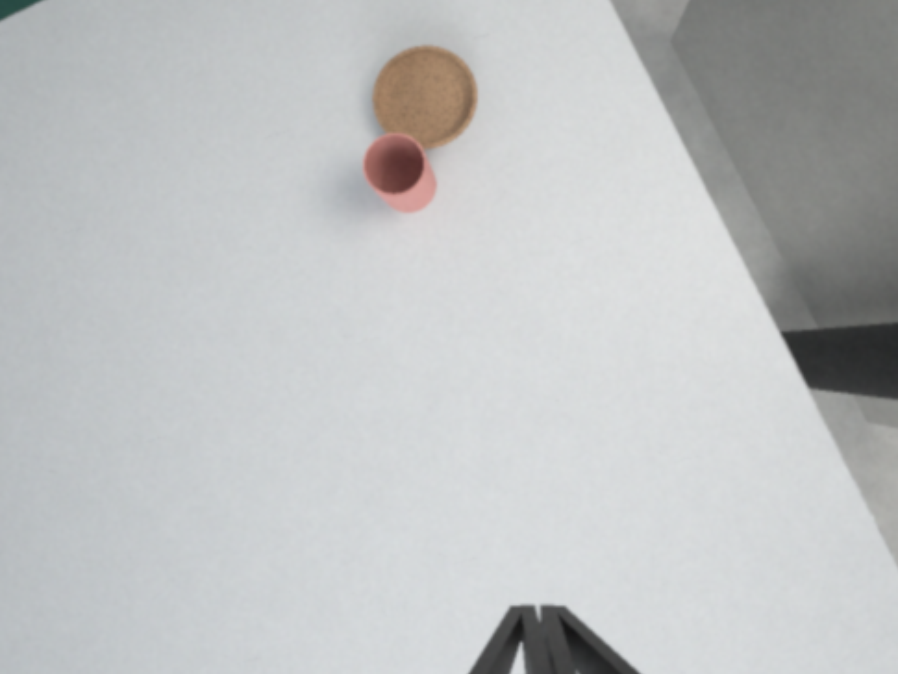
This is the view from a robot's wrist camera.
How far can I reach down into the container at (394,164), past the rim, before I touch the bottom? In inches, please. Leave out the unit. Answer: 2.1
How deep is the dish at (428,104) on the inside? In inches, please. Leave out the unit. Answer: 0.4
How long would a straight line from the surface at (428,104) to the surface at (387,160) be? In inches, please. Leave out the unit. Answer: 2.1
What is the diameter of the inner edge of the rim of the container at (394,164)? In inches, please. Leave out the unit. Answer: 1.5
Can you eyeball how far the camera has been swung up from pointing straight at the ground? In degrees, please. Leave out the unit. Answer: 6
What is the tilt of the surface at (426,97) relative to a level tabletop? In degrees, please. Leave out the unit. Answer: 0
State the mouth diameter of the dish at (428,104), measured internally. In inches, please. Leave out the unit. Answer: 2.7
